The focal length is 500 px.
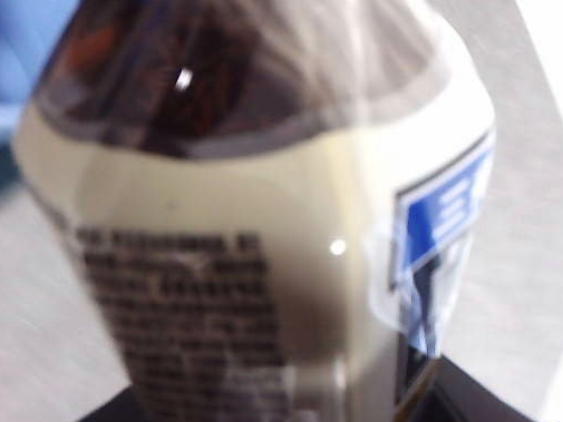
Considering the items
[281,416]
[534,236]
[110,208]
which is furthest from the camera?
[534,236]

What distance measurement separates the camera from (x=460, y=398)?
0.084 m

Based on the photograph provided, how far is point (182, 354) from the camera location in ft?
0.271

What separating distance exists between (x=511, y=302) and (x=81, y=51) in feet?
1.646

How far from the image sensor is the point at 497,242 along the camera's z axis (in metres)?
0.517

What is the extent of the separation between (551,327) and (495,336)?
5.00 inches

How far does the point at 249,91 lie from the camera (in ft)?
0.486

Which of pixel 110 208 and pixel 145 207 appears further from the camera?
pixel 110 208

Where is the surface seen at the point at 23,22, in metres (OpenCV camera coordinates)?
(-0.105, -0.077, 0.211)

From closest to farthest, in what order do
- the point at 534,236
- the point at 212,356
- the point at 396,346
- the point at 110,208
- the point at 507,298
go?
the point at 212,356
the point at 396,346
the point at 110,208
the point at 507,298
the point at 534,236

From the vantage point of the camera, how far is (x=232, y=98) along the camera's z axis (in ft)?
0.457

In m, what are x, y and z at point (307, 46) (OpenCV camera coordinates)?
(0.011, -0.073, 0.225)

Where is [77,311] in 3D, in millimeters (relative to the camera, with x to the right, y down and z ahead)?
(-105, 52, 264)

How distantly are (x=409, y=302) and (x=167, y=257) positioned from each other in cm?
20.1

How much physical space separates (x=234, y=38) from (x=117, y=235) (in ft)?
0.308

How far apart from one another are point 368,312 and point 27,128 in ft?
0.465

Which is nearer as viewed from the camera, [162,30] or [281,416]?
[281,416]

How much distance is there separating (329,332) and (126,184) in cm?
10.6

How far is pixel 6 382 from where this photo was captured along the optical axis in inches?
9.54

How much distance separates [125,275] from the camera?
61 millimetres

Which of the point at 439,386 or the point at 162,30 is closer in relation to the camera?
the point at 439,386

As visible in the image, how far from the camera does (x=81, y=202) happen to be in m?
0.154

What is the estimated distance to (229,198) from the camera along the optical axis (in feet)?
0.296
